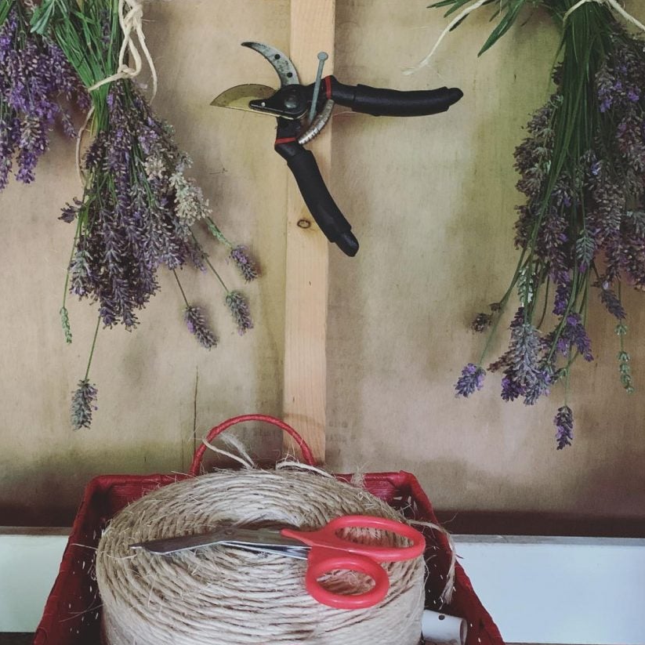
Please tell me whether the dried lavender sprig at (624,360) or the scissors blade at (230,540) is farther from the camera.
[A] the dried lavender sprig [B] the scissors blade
A
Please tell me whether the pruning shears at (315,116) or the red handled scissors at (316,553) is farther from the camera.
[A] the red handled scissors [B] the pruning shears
B
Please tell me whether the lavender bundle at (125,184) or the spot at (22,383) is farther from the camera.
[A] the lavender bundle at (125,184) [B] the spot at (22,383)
B
